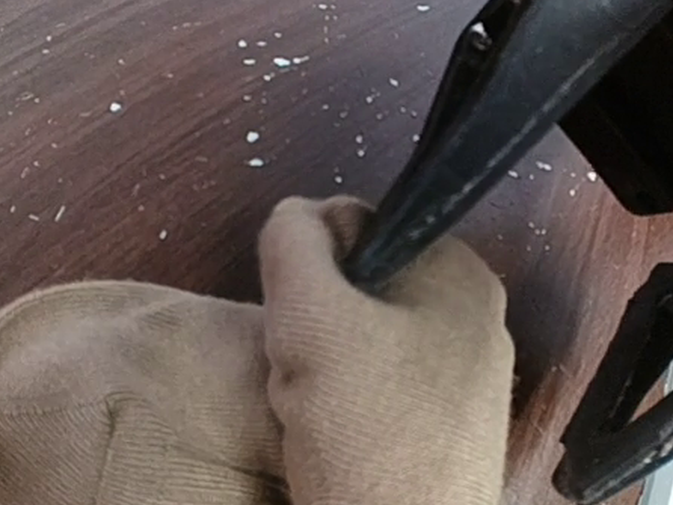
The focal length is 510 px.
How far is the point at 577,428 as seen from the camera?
0.10 meters

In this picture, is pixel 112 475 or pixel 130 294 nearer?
pixel 112 475

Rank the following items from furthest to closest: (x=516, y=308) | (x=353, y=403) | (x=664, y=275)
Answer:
(x=516, y=308)
(x=664, y=275)
(x=353, y=403)

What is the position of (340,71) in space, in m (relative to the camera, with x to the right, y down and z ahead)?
(0.000, -0.066, 0.177)

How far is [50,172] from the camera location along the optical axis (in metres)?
0.12

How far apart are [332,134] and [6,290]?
104 mm

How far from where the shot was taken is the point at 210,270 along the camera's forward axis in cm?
11.9

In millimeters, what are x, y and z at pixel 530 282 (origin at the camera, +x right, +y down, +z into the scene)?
(63, 9, 155)

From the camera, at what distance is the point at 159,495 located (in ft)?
0.24

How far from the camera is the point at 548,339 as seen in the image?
146 millimetres

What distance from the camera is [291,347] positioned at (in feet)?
0.24

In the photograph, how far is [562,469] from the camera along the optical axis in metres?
0.09

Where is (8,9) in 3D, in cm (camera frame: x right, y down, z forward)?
(-11.5, -8.4, 13.9)

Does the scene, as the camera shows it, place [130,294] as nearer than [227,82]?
Yes

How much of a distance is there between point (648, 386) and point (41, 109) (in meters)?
0.17

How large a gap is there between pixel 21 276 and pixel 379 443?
0.09m

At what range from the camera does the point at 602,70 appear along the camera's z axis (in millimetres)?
65

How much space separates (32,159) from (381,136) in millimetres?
107

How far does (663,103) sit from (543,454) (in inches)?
3.78

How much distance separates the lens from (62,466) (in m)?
0.07

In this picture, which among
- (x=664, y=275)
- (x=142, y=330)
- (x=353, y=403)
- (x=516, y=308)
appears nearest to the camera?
(x=353, y=403)

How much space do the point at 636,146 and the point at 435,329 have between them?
0.07 metres

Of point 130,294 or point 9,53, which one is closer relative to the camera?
point 130,294
